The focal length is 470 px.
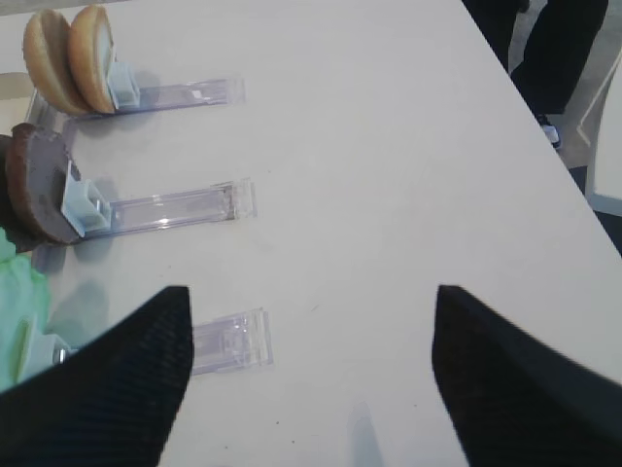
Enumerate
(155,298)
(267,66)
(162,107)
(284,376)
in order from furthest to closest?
(267,66), (162,107), (284,376), (155,298)

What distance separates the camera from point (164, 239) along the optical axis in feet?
1.259

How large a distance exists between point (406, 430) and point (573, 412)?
0.824 ft

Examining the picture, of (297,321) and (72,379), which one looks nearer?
(72,379)

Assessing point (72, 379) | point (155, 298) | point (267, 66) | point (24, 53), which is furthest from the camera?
point (267, 66)

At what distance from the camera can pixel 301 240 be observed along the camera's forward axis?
379 mm

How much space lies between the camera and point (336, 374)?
31.5 centimetres

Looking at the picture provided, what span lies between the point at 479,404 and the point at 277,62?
47.4 centimetres

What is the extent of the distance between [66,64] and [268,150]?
185mm

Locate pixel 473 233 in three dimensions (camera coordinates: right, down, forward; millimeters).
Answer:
(127, 11, 378)

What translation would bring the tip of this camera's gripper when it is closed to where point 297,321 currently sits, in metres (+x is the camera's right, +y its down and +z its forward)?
(-0.011, 0.048, 0.215)

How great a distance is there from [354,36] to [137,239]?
33.1cm

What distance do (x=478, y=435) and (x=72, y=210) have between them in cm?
34.4

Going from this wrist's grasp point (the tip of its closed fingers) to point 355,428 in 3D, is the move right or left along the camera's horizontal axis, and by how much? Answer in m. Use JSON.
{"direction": "right", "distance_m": 0.026}

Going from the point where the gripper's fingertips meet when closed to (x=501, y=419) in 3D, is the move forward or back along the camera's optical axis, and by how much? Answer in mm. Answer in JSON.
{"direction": "back", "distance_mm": 38}

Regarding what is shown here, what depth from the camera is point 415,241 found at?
375 millimetres

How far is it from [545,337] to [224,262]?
0.236m

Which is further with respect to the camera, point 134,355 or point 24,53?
point 24,53

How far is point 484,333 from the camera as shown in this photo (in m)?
0.092

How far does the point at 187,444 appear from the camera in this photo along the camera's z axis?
29.2cm

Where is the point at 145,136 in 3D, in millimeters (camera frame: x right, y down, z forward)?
(-160, -78, 452)

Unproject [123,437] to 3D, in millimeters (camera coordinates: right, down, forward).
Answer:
(-33, 38, 83)

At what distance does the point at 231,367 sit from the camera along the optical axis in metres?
0.320

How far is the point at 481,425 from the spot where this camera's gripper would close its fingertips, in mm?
46

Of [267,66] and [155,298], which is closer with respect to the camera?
[155,298]

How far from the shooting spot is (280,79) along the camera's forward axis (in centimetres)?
49.9

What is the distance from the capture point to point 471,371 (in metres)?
0.098
